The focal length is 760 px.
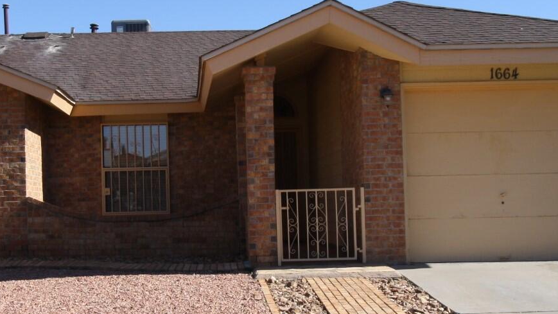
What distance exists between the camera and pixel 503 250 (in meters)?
10.5

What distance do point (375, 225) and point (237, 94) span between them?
368cm

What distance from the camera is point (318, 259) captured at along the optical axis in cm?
1029

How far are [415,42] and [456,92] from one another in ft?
4.04

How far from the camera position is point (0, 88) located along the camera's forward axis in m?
11.3

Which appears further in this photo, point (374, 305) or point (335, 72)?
point (335, 72)

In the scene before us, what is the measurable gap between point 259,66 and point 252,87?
0.30m

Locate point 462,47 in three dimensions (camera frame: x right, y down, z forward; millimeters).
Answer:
(2260, -1378, 9797)

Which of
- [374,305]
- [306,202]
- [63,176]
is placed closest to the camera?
[374,305]

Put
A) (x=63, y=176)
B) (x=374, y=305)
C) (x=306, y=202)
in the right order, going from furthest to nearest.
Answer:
1. (x=63, y=176)
2. (x=306, y=202)
3. (x=374, y=305)

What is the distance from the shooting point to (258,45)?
9.68m

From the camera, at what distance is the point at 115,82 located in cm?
1337

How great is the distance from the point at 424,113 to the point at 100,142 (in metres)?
5.76

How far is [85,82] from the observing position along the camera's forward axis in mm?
13362

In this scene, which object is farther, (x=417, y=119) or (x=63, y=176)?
(x=63, y=176)

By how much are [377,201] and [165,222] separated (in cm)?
351

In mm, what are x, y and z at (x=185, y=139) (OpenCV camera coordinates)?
(-1664, -318, 13388)

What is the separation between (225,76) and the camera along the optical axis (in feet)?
35.1

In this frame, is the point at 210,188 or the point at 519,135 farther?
the point at 210,188

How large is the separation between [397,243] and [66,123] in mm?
6242

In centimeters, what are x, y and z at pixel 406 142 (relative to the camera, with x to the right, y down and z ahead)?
(167, -19, 1033)

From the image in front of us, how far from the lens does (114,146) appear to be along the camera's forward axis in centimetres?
1327

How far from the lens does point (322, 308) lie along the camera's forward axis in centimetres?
771
